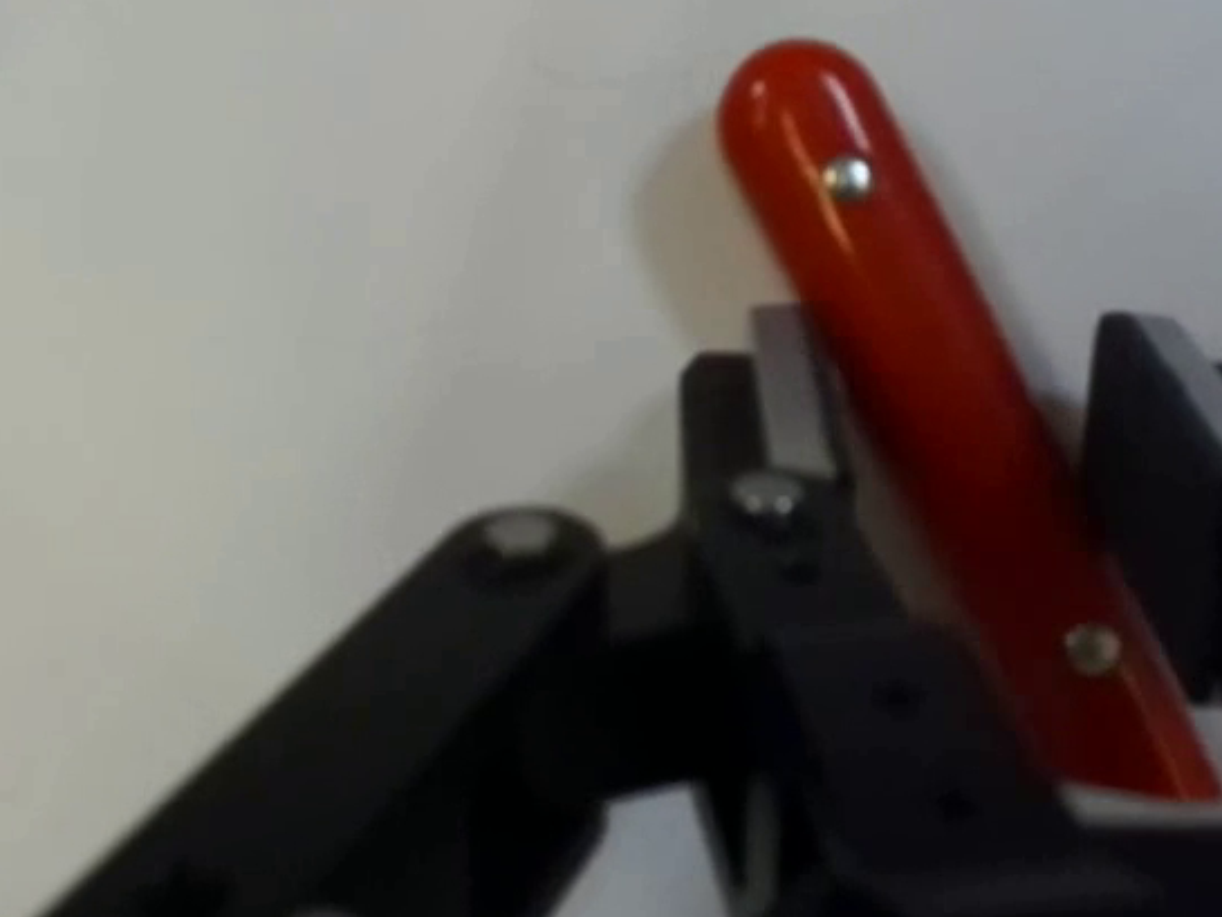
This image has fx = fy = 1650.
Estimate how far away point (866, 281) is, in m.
0.17
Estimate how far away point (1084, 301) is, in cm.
17.4
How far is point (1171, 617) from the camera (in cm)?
15.0
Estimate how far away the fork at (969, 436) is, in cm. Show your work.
Real span ≈ 1.7 cm
Edges: (888, 478), (1038, 402)
Span in the image = √((1038 − 888)² + (478 − 402)²) = 168 px
Distance = focal length × real span ÷ span in the image = 1650 × 1.7 ÷ 168 = 16.7 cm
